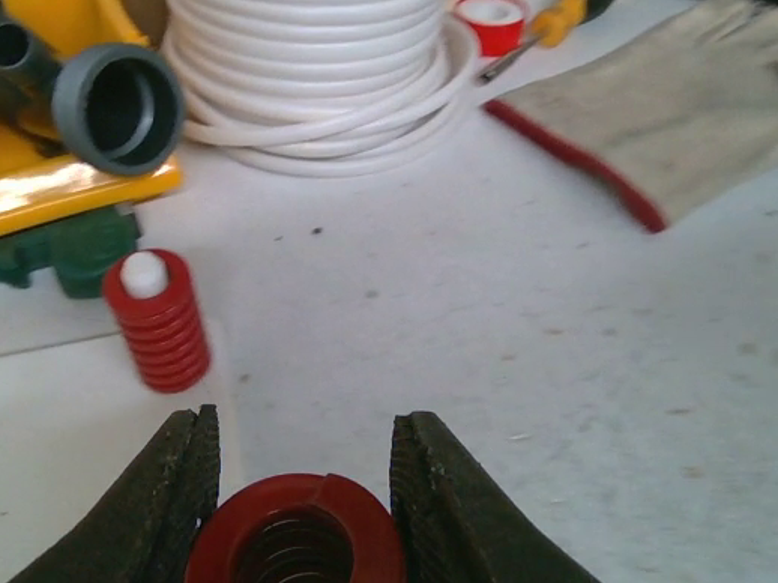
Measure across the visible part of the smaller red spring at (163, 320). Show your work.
Physical span ≈ 2.5 cm
Edges: (124, 333), (197, 310)
Apparent span = √((197 - 124)² + (333 - 310)²) = 77 px
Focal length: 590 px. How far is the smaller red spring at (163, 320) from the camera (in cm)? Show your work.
Distance from the camera = focal length · physical span / apparent span = 590 · 2.5 / 77 = 19.2 cm
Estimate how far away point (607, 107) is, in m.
0.339
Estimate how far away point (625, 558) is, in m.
0.190
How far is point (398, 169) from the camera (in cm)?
33.0
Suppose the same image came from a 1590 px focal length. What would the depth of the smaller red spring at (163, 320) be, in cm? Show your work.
Distance from the camera = focal length · physical span / apparent span = 1590 · 2.5 / 77 = 51.6 cm
